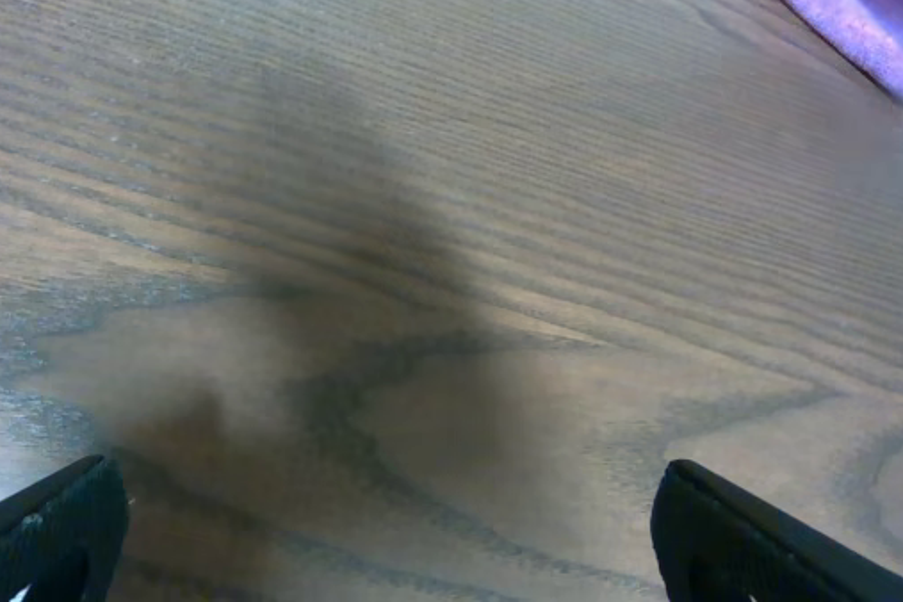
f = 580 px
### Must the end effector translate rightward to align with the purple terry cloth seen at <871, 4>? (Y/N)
Y

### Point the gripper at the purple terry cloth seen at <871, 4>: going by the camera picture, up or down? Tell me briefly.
Up from the camera's view.

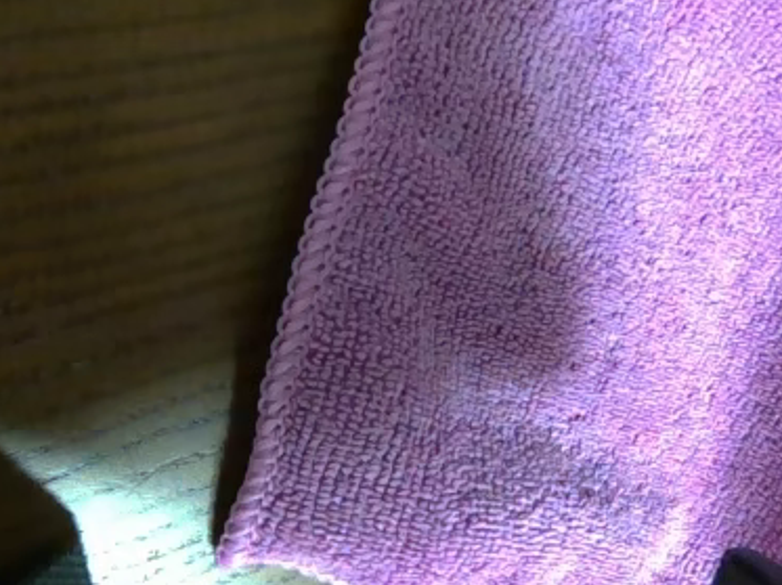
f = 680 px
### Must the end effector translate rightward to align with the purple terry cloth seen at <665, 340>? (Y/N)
Y

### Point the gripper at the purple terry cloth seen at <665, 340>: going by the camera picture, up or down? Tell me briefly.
Up from the camera's view.

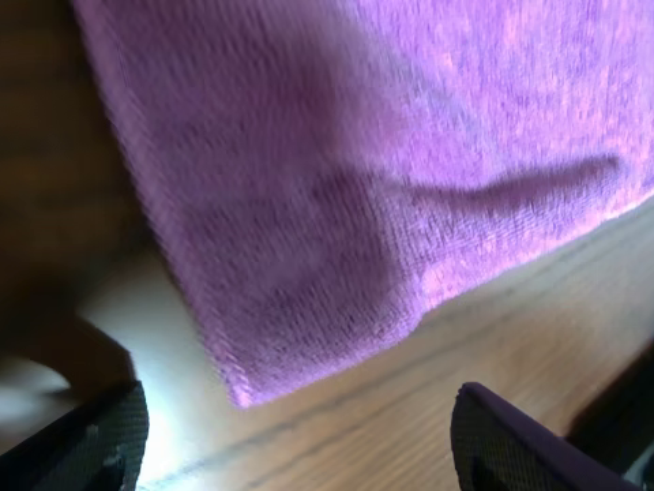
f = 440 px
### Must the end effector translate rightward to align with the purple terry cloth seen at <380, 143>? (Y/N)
Y

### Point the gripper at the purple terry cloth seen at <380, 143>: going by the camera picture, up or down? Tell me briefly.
Up from the camera's view.

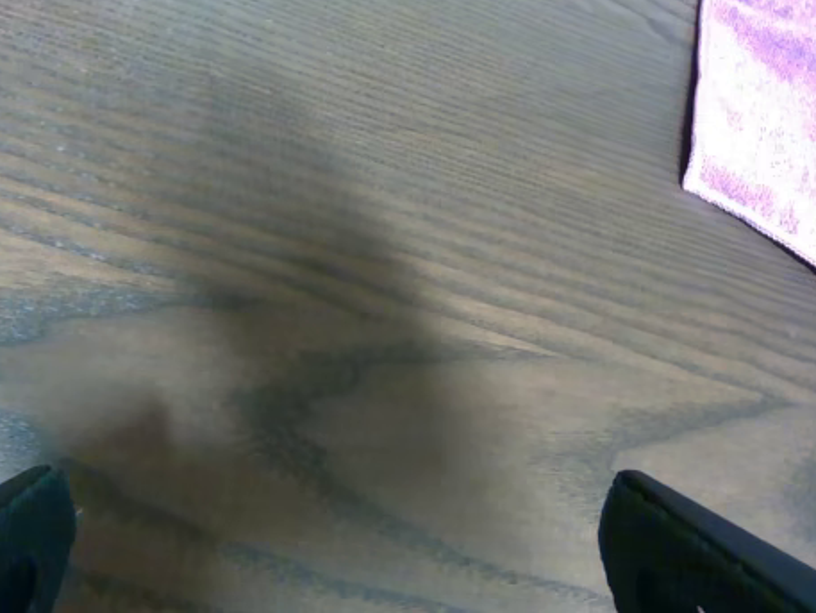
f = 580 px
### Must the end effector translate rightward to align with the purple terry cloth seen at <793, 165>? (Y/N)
Y

